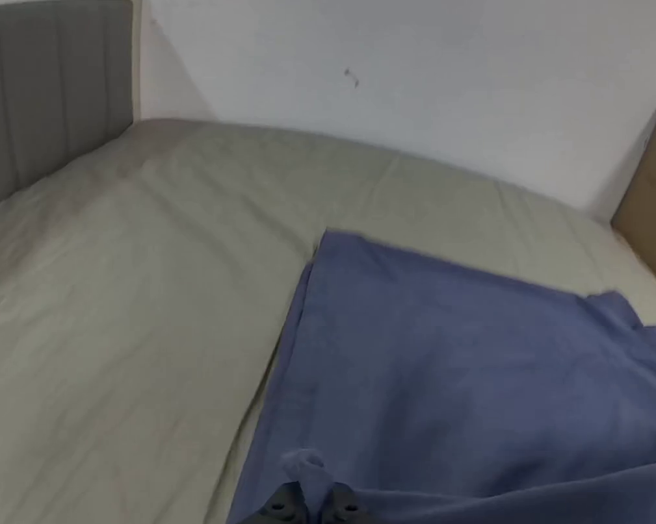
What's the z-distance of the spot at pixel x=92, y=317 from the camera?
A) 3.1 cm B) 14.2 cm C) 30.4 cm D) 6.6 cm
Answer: C) 30.4 cm
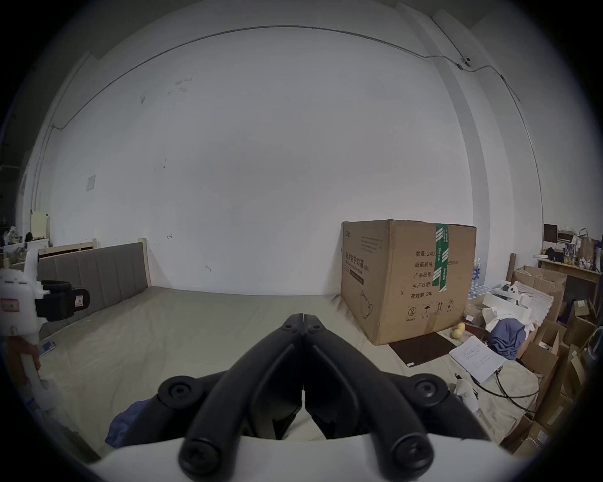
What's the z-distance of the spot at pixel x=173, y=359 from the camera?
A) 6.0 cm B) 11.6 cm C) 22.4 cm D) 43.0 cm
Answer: D) 43.0 cm
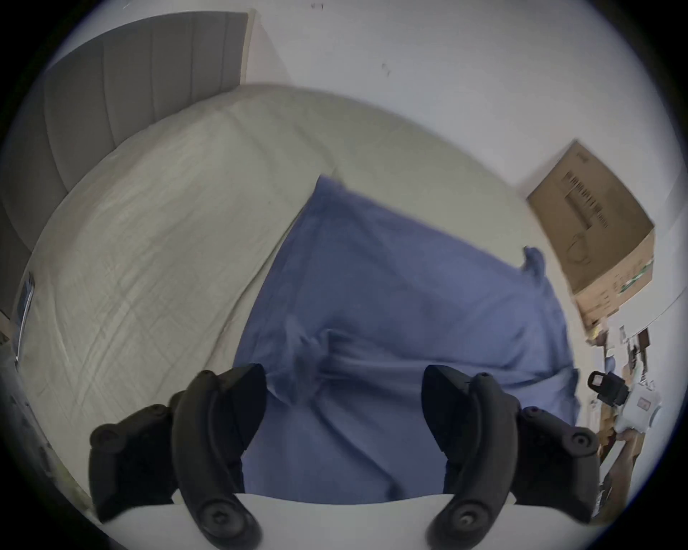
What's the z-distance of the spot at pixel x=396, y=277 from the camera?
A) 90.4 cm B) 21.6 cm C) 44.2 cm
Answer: B) 21.6 cm
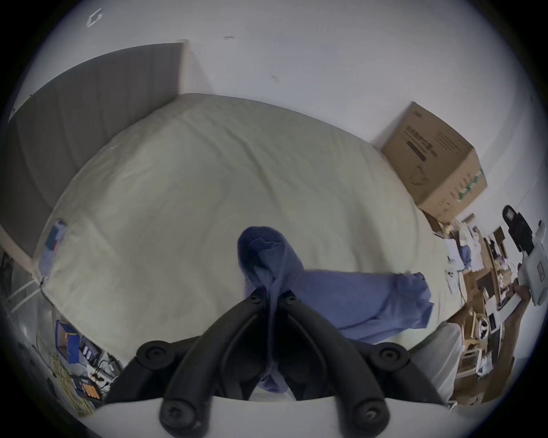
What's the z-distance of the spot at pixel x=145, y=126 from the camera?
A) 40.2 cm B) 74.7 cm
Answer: A) 40.2 cm
